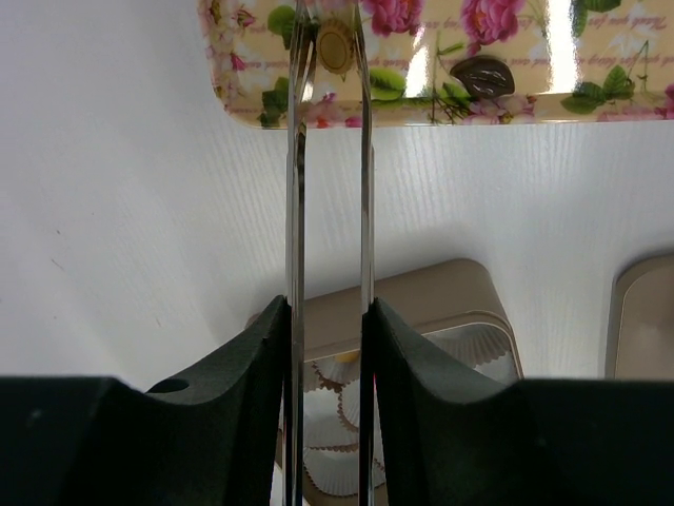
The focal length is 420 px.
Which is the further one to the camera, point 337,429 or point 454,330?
point 337,429

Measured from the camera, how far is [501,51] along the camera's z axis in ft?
0.658

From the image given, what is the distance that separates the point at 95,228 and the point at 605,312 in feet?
1.152

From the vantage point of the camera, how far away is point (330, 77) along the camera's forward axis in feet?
0.701

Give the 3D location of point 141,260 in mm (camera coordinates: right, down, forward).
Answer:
(-137, 4, 288)

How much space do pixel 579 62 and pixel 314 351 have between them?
8.15 inches

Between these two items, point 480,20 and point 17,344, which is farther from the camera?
point 17,344

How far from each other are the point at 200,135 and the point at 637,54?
0.229 meters

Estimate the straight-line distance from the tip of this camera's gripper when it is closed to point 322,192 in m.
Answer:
0.116

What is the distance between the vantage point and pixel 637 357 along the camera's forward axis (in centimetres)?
29.7

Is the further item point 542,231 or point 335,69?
point 542,231

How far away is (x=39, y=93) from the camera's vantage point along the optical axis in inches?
9.09

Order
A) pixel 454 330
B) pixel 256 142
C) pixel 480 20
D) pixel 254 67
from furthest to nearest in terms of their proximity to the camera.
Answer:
pixel 454 330
pixel 256 142
pixel 254 67
pixel 480 20

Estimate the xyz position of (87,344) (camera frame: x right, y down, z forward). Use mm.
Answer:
(-206, 73, 337)

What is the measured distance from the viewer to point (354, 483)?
1.169 ft

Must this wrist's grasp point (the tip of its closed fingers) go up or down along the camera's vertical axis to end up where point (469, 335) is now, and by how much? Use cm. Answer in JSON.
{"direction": "down", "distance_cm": 3.7}

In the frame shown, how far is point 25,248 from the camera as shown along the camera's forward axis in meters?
0.290

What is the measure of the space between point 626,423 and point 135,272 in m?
0.311

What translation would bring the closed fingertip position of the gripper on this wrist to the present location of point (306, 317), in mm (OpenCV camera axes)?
(-17, 24, 128)

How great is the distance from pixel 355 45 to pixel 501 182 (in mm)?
112

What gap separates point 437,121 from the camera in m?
0.209

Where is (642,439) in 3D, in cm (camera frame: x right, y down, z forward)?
(2.3, 1.4, 3.1)

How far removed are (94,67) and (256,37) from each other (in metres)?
0.093

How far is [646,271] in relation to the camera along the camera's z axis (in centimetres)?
25.5

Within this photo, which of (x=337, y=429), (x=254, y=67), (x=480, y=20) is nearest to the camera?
(x=480, y=20)

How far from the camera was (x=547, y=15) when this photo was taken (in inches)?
7.52

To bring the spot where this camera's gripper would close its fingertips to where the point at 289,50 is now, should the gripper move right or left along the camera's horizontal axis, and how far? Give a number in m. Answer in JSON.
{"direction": "left", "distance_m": 0.021}
